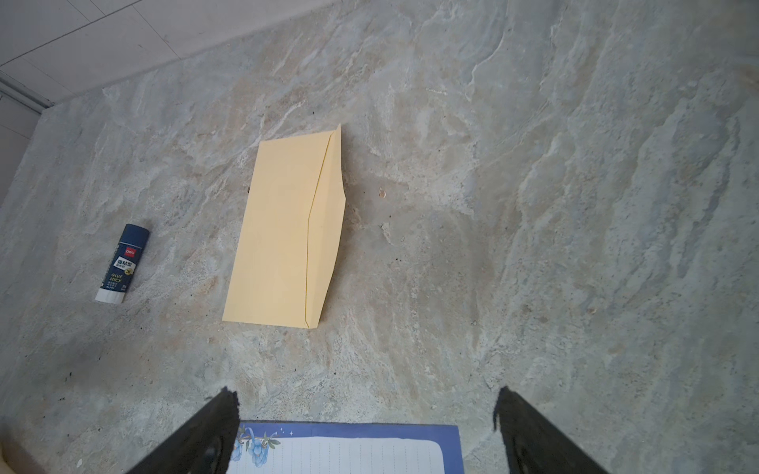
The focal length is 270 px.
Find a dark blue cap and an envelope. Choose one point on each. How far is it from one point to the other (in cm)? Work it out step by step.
Dark blue cap: pixel (135, 234), depth ≈ 35.4 cm
Envelope: pixel (288, 244), depth ≈ 30.0 cm
Difference across the image ≈ 21.9 cm
Depth difference = 35.4 - 30.0 = 5.4 cm
Straight-line distance = √(difference across the image² + depth difference²) = √(21.9² + 5.4²) = 22.6 cm
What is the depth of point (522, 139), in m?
0.255
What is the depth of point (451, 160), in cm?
27.1
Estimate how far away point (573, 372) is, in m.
0.196
